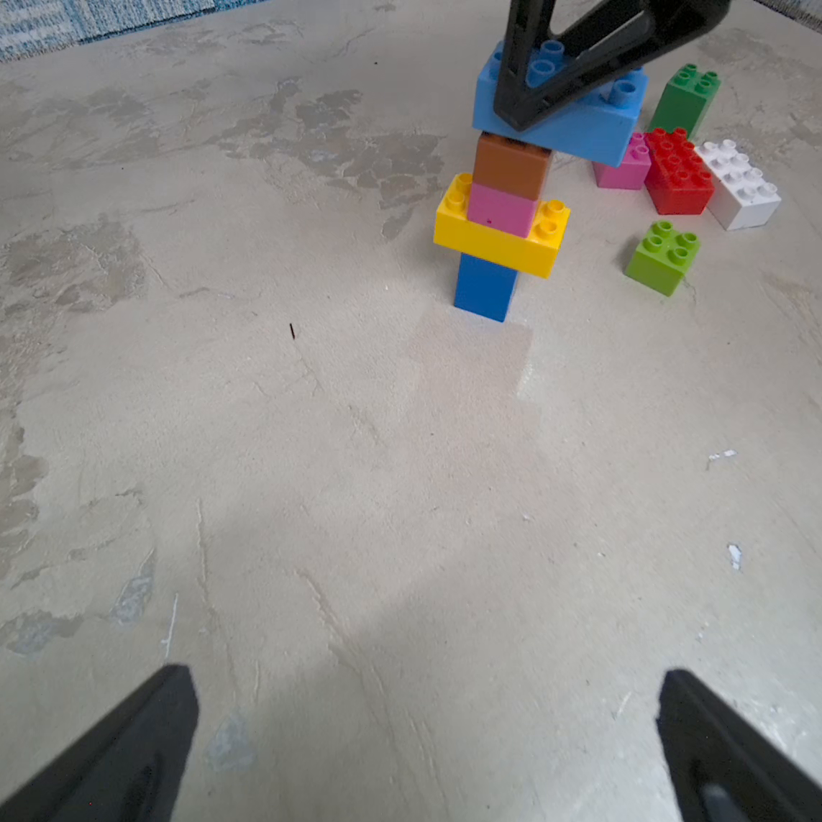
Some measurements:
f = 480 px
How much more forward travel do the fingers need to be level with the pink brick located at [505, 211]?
roughly 18.3 cm
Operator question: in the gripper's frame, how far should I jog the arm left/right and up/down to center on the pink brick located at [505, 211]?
right 3.5 cm / up 6.6 cm
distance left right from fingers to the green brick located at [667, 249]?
right 14.2 cm
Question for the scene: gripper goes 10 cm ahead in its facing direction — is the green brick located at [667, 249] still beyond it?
yep
